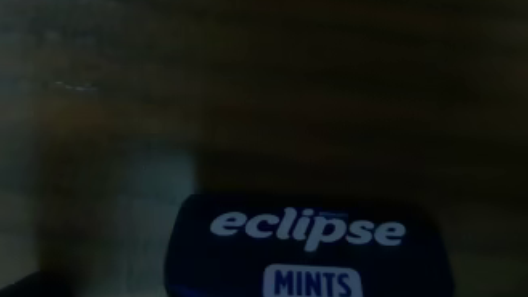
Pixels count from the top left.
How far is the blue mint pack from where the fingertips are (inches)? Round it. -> approximately 1 in
